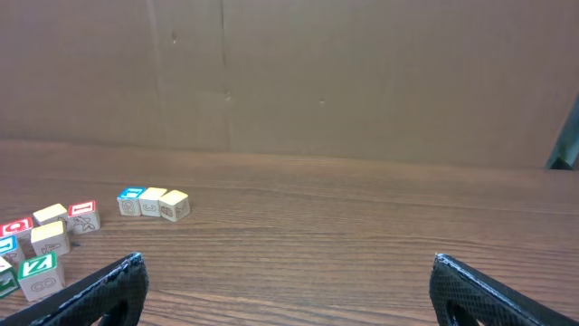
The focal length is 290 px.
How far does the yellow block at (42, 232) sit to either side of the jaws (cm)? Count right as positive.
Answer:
-29.2
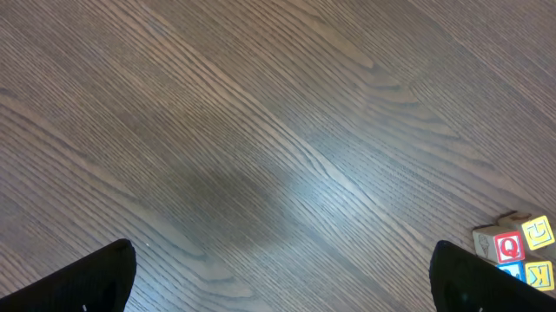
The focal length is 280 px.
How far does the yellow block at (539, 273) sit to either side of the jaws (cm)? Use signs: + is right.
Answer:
27.5
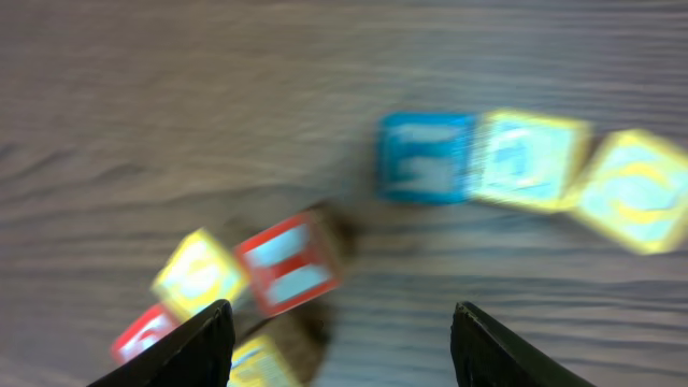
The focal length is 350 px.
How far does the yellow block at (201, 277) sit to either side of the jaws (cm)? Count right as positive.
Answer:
-5.3
